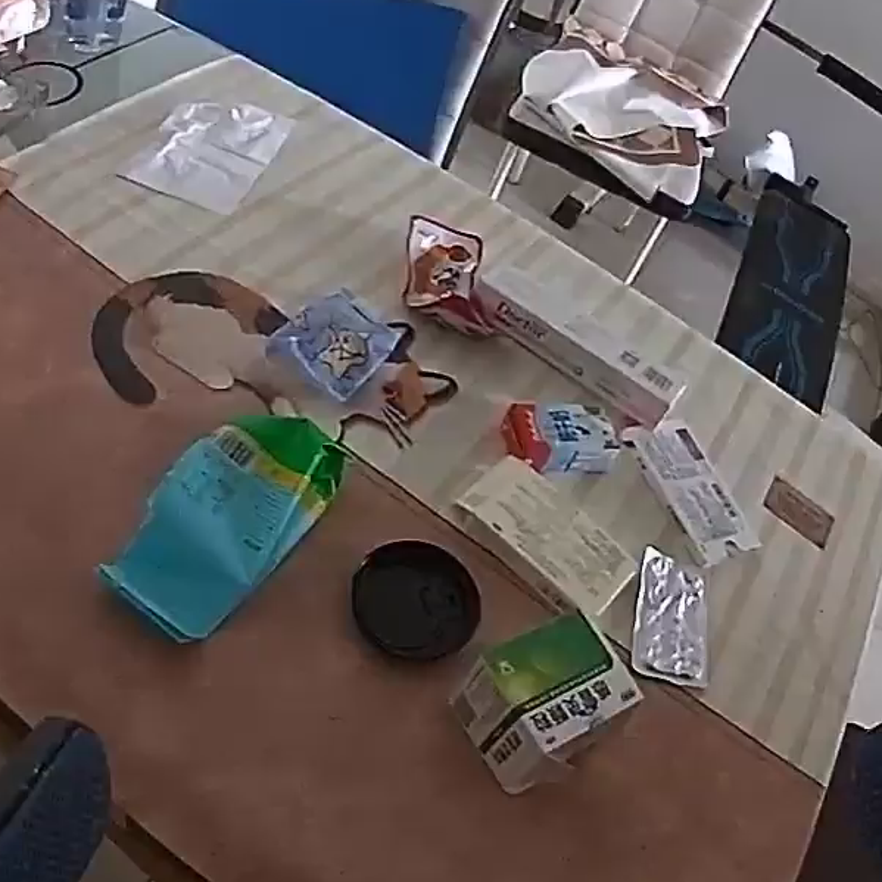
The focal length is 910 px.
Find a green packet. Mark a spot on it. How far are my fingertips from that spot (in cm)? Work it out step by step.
Where the fingertips would meet: at (477, 688), depth: about 13.1 cm
Green packet: at (245, 488), depth: about 60.5 cm
Ahead = object depth - fingertip depth = 60.5 - 13.1 = 47.4 cm
Right of the fingertips: about -15.9 cm
Down from the fingertips: about -1.0 cm
Total distance = sqrt(ahead^2 + right^2 + down^2) = sqrt(47.4^2 + (-15.9)^2 + (-1.0)^2) = 50.0 cm
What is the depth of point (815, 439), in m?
0.909
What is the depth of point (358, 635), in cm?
60.7
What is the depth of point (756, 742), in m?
0.659
